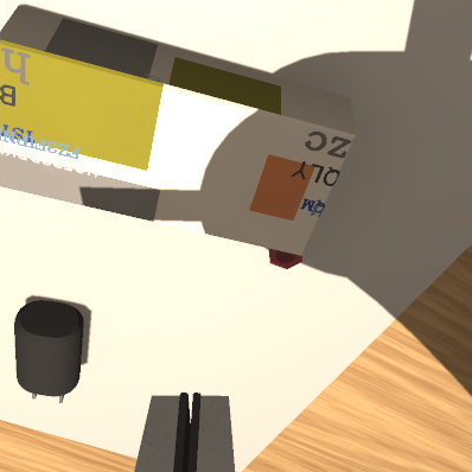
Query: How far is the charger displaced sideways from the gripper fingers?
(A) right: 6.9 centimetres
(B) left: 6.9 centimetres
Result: (B) left: 6.9 centimetres
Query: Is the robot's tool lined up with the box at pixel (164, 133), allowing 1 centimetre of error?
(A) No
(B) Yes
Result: (A) No
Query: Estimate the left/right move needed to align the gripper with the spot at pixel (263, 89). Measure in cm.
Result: right: 1.8 centimetres
